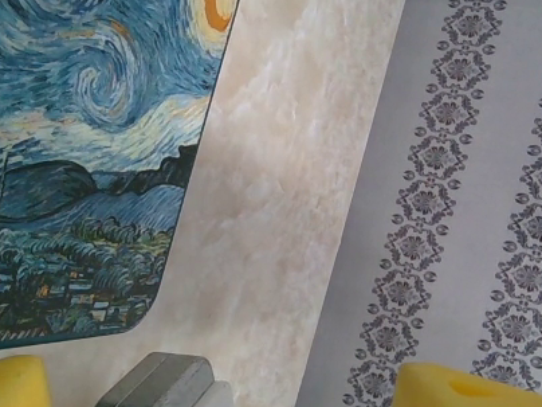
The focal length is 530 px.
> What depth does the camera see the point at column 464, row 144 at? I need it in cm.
~69 cm
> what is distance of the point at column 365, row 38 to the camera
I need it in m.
~0.55 m
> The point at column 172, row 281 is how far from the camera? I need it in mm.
~324 mm
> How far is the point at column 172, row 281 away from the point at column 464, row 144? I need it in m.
~0.49 m
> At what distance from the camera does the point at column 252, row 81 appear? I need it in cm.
~36 cm
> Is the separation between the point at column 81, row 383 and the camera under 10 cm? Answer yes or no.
No
